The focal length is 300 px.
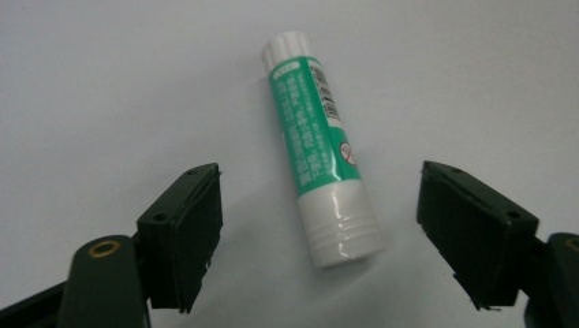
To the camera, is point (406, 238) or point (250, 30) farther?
point (250, 30)

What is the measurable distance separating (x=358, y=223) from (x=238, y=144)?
0.214 ft

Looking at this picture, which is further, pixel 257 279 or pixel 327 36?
pixel 327 36

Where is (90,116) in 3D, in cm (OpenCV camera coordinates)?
(-9.3, -2.2, 13.8)

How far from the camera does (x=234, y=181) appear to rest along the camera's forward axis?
12.8cm

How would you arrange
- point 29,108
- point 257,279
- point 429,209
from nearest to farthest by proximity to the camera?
point 429,209, point 257,279, point 29,108

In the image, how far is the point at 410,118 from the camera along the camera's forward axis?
143 mm

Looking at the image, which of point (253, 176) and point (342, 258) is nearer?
point (342, 258)

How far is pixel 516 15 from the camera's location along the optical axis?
0.172 meters

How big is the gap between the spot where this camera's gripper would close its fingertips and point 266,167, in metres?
0.027

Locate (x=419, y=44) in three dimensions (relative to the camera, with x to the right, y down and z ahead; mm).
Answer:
(71, -65, 161)

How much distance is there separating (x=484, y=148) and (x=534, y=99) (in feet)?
0.144

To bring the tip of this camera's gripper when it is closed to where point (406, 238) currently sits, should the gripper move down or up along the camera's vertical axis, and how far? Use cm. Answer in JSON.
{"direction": "down", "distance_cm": 2.3}

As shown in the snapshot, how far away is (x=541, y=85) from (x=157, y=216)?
19.0 centimetres

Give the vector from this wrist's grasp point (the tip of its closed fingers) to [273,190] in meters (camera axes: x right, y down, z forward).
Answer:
(-0.016, 0.004, 0.013)

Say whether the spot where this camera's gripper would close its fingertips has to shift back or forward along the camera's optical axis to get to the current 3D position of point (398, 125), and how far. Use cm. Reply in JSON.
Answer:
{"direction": "forward", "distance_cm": 2.8}

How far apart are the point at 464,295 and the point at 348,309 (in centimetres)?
4.6

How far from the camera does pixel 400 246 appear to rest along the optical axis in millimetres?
120

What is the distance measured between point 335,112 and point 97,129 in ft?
0.354

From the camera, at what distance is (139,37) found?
0.156 metres

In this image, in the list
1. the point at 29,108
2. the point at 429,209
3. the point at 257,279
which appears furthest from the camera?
the point at 29,108

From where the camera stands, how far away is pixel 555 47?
16.4cm

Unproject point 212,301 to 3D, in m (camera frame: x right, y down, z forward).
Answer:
(-0.029, 0.051, 0.110)

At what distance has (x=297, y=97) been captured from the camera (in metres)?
0.116

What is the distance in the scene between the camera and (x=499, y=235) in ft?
0.208

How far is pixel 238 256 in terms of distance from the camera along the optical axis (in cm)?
11.6

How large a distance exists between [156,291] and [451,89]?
0.155 m
